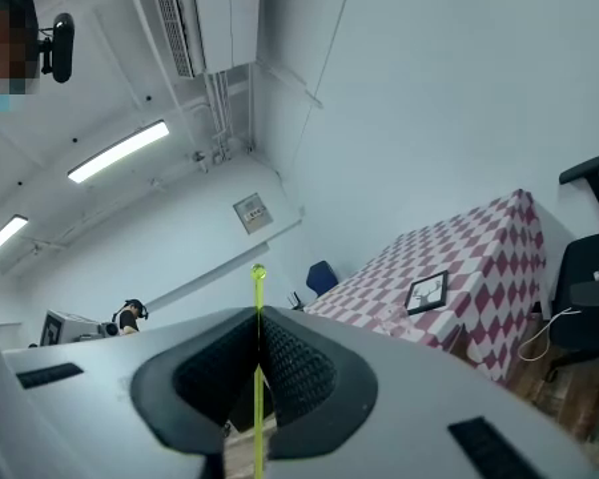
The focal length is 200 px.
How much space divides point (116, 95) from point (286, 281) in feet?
11.008

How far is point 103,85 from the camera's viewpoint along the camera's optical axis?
1.039 metres

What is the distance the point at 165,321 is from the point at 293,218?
2601 mm

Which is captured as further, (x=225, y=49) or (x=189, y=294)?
(x=189, y=294)

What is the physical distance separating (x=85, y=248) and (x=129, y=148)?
2357mm

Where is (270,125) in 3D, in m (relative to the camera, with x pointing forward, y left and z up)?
(2.439, 0.352, 1.547)

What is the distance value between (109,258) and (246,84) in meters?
3.434

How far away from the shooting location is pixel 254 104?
2.266 metres

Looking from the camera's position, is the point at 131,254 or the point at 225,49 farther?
the point at 131,254

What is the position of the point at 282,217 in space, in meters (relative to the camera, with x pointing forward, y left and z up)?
(3.252, 0.266, 0.355)

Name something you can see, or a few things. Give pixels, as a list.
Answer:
- thin yellow-green star stick (257, 403)

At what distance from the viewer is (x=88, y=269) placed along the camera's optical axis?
2252 millimetres

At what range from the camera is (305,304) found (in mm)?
3154

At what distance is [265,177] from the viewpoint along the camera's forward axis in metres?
3.291

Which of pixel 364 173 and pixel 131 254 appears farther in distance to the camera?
pixel 131 254

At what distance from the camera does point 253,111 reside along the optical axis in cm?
239.2

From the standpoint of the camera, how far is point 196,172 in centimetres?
299.4

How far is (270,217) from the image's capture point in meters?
3.200
